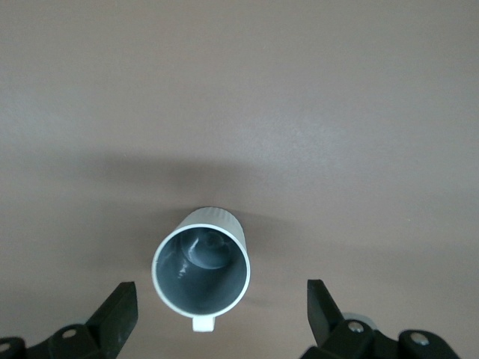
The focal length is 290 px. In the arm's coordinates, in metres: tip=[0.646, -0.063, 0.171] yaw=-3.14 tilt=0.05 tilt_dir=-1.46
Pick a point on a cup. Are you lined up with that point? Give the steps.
Cup: at (200, 267)
Spot straight below the gripper: (231, 223)
Offset right in the image ~ -0.037 m
Offset up in the image ~ -0.050 m
Image right, in the arm's axes = (cos(yaw), sin(yaw)) = (cos(-3.14), sin(-3.14)) = (-1.000, -0.002)
Image up, in the arm's axes = (-sin(yaw), cos(yaw)) = (0.002, -1.000)
Move = offset right * image right + offset up * image up = -0.037 * (-1.000, -0.002) + (-0.050) * (0.002, -1.000) = (0.037, 0.050) m
New position = tip + move = (0.646, -0.063) + (0.037, 0.050) = (0.683, -0.013) m
Distance to move = sqrt(0.037**2 + 0.050**2) = 0.062 m
Lined up (within 0.02 m)? 0.062 >= 0.02, so no
